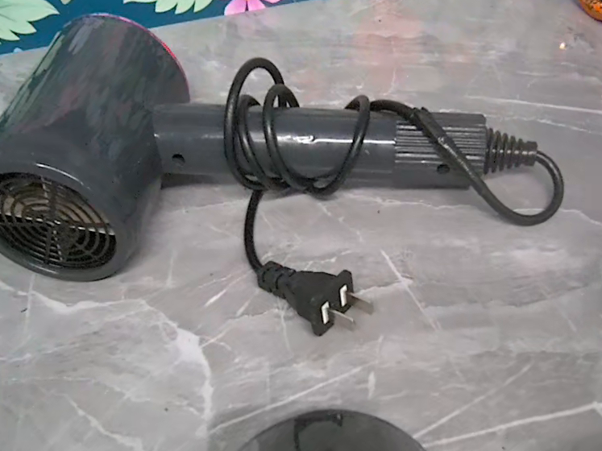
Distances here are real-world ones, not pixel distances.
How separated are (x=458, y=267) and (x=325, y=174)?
0.257ft

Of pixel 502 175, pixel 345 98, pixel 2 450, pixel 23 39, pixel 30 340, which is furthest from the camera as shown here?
pixel 23 39

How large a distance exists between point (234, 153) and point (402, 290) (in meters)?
0.102

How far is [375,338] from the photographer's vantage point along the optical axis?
224 mm

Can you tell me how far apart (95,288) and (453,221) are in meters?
0.177

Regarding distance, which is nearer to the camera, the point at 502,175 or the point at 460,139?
the point at 460,139

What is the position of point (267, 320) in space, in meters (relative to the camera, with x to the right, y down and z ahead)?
(-0.014, 0.040, 0.241)

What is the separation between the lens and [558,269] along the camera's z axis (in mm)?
236

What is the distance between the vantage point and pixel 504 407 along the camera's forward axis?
19.4 cm

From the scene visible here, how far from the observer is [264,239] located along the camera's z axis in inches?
10.90

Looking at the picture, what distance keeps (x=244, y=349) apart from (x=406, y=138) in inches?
4.77

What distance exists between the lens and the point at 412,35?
0.411 metres

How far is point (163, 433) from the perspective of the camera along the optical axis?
0.684ft

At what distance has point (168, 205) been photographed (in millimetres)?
304

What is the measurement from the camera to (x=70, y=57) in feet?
0.921

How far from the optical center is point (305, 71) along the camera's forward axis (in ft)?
1.280

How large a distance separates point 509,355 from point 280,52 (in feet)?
0.914

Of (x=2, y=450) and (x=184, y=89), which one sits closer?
(x=2, y=450)

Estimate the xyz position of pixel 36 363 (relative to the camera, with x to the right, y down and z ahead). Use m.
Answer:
(-0.113, 0.057, 0.242)

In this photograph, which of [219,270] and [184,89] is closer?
[219,270]

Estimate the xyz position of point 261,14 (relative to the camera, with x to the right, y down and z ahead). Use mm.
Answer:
(-29, -154, 456)

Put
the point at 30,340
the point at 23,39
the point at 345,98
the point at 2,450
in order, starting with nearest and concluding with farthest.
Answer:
the point at 2,450
the point at 30,340
the point at 345,98
the point at 23,39

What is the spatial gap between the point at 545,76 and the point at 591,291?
17.6cm
